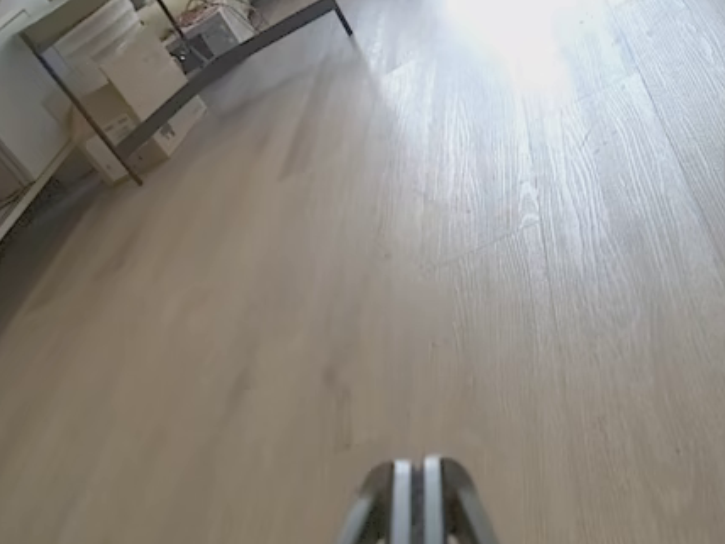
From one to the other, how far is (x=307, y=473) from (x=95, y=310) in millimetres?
998

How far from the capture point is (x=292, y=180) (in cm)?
172.3

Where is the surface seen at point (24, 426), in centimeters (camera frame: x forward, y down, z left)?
(151.5, 27.9, 60.4)

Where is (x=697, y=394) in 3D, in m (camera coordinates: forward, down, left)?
(0.702, 0.106, -0.288)

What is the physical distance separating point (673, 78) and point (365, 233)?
0.51 metres

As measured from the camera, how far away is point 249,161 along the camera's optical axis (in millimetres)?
1997

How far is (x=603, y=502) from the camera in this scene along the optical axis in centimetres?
67.0

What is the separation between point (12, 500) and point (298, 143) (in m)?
0.95

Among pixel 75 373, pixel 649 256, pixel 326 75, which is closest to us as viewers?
pixel 649 256

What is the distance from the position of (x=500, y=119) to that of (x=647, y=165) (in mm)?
386

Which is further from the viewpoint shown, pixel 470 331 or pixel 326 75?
pixel 326 75

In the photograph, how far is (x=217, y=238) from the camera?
1710 mm

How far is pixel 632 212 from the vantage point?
969 mm

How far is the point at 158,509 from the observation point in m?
1.05

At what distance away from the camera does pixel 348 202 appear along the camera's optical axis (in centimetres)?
147.3

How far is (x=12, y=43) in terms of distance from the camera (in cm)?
238.5

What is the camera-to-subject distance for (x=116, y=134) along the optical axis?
2.37m

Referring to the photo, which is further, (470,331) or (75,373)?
(75,373)

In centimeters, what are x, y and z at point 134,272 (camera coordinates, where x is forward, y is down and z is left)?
(184.3, 0.5, 48.9)

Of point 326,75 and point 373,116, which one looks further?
point 326,75

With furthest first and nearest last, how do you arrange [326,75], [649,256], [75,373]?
[326,75] → [75,373] → [649,256]

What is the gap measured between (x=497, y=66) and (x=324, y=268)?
1.769 feet

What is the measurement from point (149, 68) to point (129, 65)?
0.250 ft
